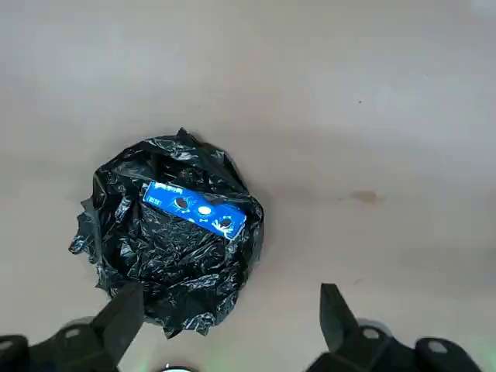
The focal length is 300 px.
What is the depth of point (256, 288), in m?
0.657
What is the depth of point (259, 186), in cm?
58.9
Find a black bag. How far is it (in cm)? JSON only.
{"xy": [191, 270], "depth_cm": 61.4}
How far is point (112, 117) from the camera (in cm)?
51.9
